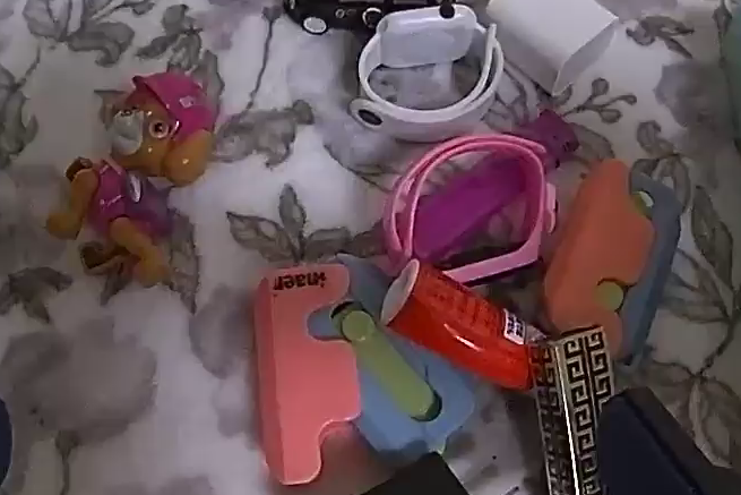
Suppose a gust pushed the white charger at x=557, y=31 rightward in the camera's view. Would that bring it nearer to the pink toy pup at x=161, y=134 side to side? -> no
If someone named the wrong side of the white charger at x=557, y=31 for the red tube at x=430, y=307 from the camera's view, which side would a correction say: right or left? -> left
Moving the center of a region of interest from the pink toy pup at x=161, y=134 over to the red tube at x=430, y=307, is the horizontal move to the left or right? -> right
